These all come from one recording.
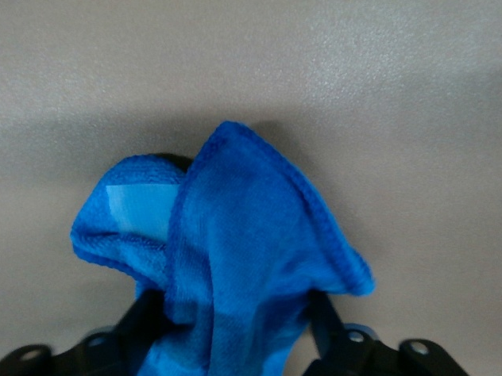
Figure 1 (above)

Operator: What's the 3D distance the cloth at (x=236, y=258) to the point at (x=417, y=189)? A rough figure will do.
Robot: Approximately 79 millimeters
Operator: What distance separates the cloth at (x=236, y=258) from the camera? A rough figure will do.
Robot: Approximately 113 millimeters
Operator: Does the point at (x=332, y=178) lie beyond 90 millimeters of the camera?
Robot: Yes
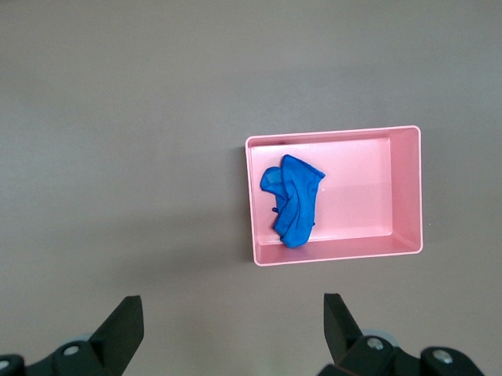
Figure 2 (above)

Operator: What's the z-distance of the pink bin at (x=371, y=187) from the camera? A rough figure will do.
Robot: Approximately 660 millimeters
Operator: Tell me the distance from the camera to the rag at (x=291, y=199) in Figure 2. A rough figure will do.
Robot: Approximately 636 millimeters
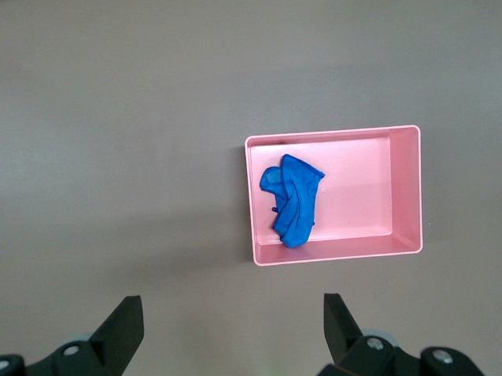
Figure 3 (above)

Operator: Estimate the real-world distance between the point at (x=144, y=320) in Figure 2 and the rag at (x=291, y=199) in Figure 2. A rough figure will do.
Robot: Approximately 423 millimeters
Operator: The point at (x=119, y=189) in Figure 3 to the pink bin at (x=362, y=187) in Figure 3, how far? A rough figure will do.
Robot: Approximately 519 millimeters
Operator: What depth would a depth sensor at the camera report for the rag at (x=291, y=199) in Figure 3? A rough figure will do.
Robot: Approximately 636 millimeters
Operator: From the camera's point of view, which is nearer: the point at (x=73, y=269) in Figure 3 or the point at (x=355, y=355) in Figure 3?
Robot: The point at (x=355, y=355) in Figure 3
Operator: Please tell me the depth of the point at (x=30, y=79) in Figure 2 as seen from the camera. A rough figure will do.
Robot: Approximately 626 millimeters
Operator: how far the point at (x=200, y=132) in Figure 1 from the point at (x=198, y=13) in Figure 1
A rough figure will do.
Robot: Approximately 43 millimeters
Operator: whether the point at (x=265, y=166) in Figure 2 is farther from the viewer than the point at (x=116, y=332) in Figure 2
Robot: Yes
